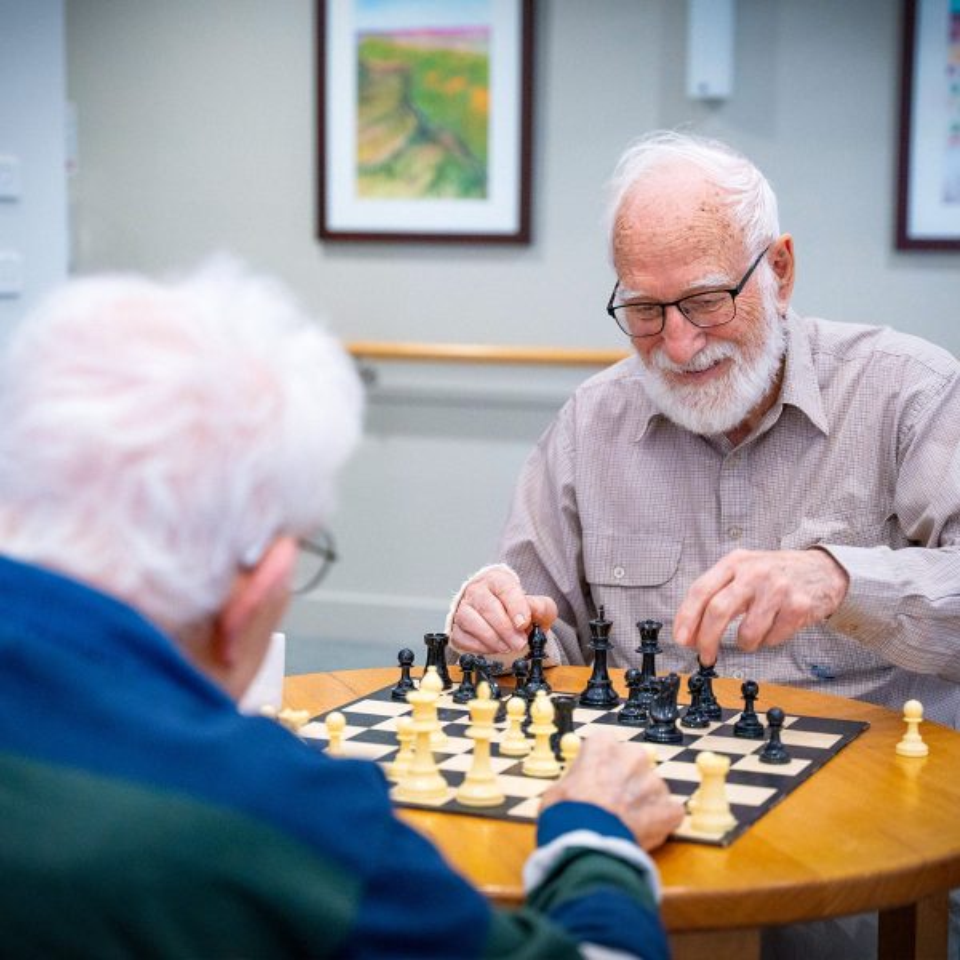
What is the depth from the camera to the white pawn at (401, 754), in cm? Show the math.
Edges: (408, 717), (396, 783)
Real span across the line of sight ≈ 8.5 cm
Apparent span = √((408 - 396)² + (783 - 717)²) = 67 px
Focal length ≈ 1550 px
Distance = focal length × real span / apparent span = 1550 × 8.5 / 67 = 196.6 cm
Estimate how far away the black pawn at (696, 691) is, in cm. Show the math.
Edges: (695, 673), (695, 729)
Real span across the line of sight ≈ 8.0 cm
Apparent span = 729 - 673 = 56 px
Distance = focal length × real span / apparent span = 1550 × 8.0 / 56 = 221.4 cm
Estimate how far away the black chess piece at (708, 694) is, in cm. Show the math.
Edges: (704, 664), (713, 721)
Real span across the line of sight ≈ 8.4 cm
Apparent span = √((713 - 704)² + (721 - 664)²) = 58 px
Distance = focal length × real span / apparent span = 1550 × 8.4 / 58 = 224.5 cm
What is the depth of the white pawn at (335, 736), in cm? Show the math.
Edges: (335, 710), (335, 755)
Real span across the line of sight ≈ 5.9 cm
Apparent span = 755 - 710 = 45 px
Distance = focal length × real span / apparent span = 1550 × 5.9 / 45 = 203.2 cm
